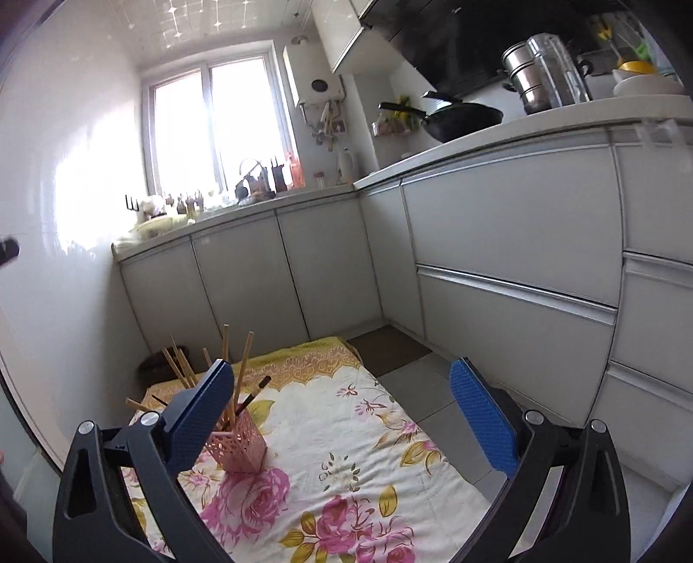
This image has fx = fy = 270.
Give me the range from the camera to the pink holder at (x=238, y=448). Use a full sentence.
From the lens, the pink holder at (x=238, y=448) is about 12.2 inches away.
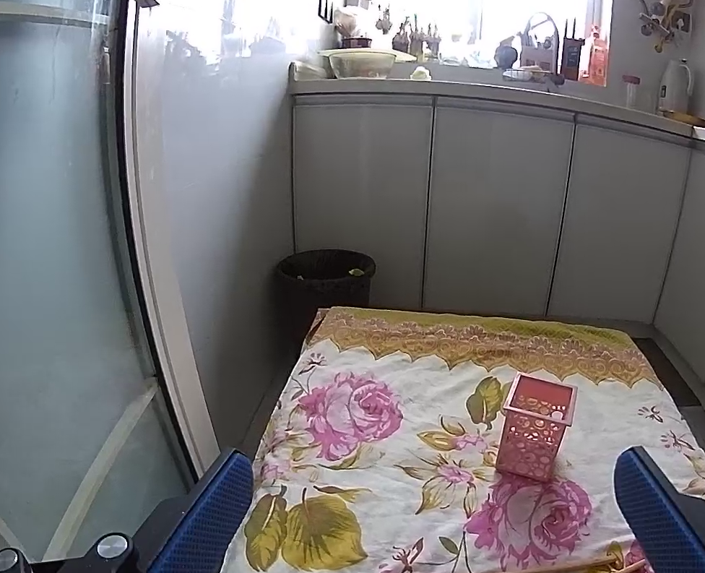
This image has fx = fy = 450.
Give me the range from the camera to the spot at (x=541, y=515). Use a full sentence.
From the lens, the spot at (x=541, y=515) is about 16.0 inches away.
